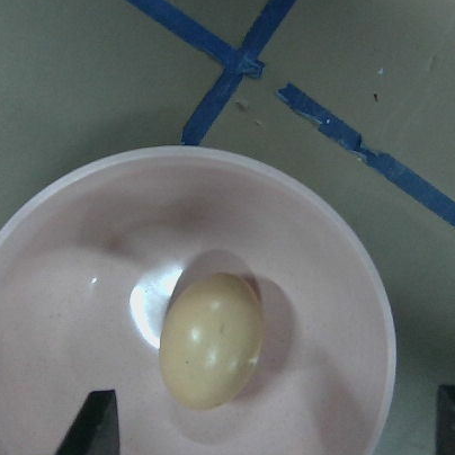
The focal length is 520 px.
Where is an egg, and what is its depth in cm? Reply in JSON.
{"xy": [213, 328], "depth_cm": 20.2}
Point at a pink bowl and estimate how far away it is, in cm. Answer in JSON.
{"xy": [76, 280], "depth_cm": 21.2}
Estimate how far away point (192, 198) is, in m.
0.215
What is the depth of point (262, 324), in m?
0.215
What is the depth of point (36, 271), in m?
0.191
